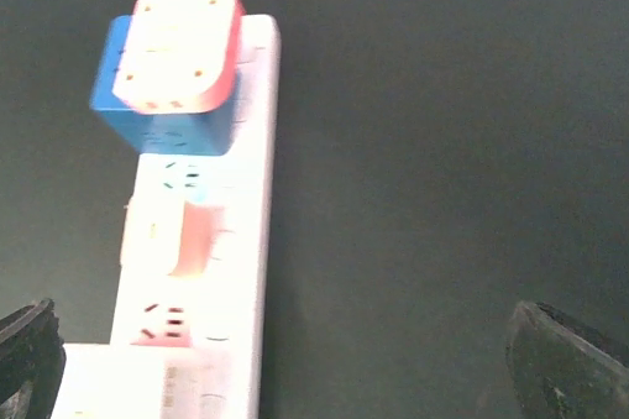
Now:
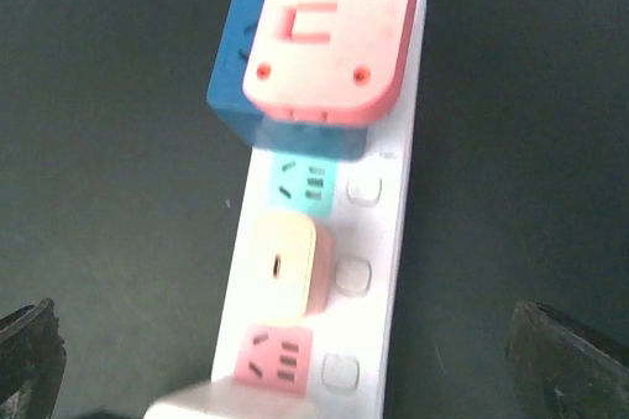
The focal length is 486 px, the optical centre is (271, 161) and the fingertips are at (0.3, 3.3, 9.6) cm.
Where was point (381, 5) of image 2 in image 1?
[212, 24]
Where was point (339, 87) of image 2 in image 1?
[184, 82]
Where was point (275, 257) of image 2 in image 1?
[151, 225]
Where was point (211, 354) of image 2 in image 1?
[110, 325]
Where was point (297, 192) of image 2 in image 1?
[178, 185]
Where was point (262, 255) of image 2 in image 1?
[143, 226]
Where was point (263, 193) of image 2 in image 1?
[151, 189]
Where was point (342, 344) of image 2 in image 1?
[219, 300]
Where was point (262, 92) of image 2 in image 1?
[128, 91]
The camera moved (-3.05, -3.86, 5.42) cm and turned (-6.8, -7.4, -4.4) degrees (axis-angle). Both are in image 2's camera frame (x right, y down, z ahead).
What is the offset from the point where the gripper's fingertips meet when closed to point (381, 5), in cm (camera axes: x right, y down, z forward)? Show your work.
Match in image 1: (212, 24)
Lens distortion: small
Without the rotation = (212, 24) rotated by (6.8, 7.4, 4.4) degrees = (287, -42)
Shift in x = 287 - 381 = -94 px
Pixels from centre = 287 - 271 = 16 px
Depth = (focal length * move right - pixels from centre * move ahead) / shift = (486 * (-3.05) - 16 * 5.42) / (-94) = (-1482.3 - 86.72) / (-94) = -1569.02 / (-94) = 16.7 cm
Right of the camera = (x - centre x) * depth / focal length = (381 - 271) * 16.7 / 486 = 3.8 cm
Down from the camera = (y - centre y) * depth / focal length = (5 - 161) * 16.7 / 486 = -5.4 cm
From the fingertips = (right, down, depth) - fingertips = (3.8, -5.4, 16.7) - (0.3, 3.3, 9.6) = (3.5, -8.7, 7.1) cm
Is that point where the fingertips would close? no
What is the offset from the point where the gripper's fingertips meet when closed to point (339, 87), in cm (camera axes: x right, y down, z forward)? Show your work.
Match in image 1: (184, 82)
Lens distortion: small
Without the rotation = (184, 82) rotated by (6.8, 7.4, 4.4) degrees = (255, 19)
Shift in x = 255 - 339 = -84 px
Pixels from centre = 255 - 271 = -16 px
Depth = (focal length * move right - pixels from centre * move ahead) / shift = (486 * (-3.05) - (-16) * 5.42) / (-84) = (-1482.3 - (-86.72)) / (-84) = -1395.58 / (-84) = 16.6 cm
Right of the camera = (x - centre x) * depth / focal length = (339 - 271) * 16.6 / 486 = 2.3 cm
Down from the camera = (y - centre y) * depth / focal length = (87 - 161) * 16.6 / 486 = -2.5 cm
From the fingertips = (right, down, depth) - fingertips = (2.3, -2.5, 16.6) - (0.3, 3.3, 9.6) = (2.0, -5.8, 7.0) cm
Is that point where the fingertips would close? no
